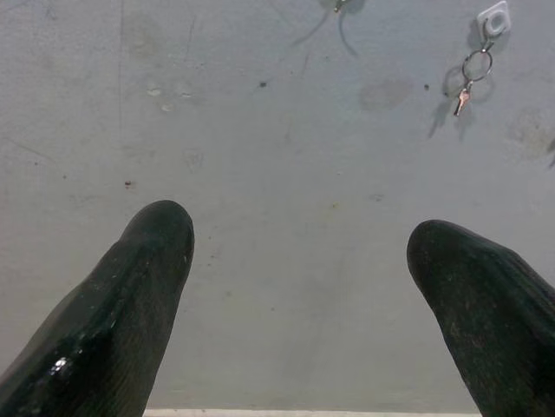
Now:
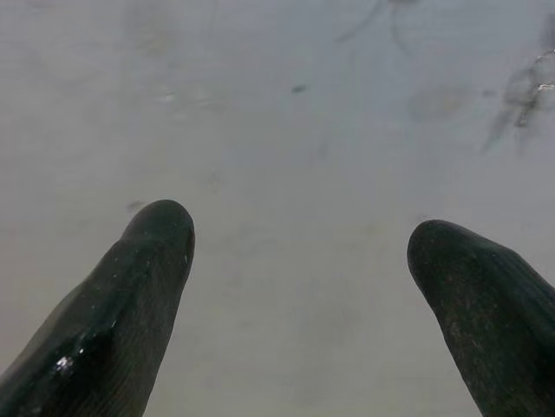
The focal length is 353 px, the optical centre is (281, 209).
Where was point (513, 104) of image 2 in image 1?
[452, 96]
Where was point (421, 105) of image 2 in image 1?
[371, 97]
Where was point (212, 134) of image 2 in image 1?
[194, 123]
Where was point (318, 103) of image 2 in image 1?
[282, 96]
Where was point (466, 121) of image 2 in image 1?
[411, 111]
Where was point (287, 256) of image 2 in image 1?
[262, 231]
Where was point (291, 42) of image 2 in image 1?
[256, 45]
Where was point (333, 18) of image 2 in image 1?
[290, 26]
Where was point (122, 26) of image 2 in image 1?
[118, 34]
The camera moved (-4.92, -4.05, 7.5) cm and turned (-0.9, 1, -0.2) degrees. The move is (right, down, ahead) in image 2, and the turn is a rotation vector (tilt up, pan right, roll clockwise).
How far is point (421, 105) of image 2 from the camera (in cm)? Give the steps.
Same point in image 1: (371, 97)
Lens distortion: small
Corrected for the turn = (371, 97) rotated by (0.9, -1, 0.2) degrees = (365, 92)
Parallax in x = 365 - 421 = -56 px
Pixels from centre = 365 - 281 = 84 px
Depth = (focal length * move right - pixels from centre * move ahead) / parallax = (353 * (-4.92) - 84 * 7.5) / (-56) = (-1736.76 - 630) / (-56) = -2366.76 / (-56) = 42.3 cm
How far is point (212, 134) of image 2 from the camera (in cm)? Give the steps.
Same point in image 1: (194, 123)
Lens distortion: small
Corrected for the turn = (194, 123) rotated by (0.9, -1, 0.2) degrees = (187, 116)
Parallax in x = 187 - 212 = -25 px
Pixels from centre = 187 - 281 = -94 px
Depth = (focal length * move right - pixels from centre * move ahead) / parallax = (353 * (-4.92) - (-94) * 7.5) / (-25) = (-1736.76 - (-705)) / (-25) = -1031.76 / (-25) = 41.3 cm
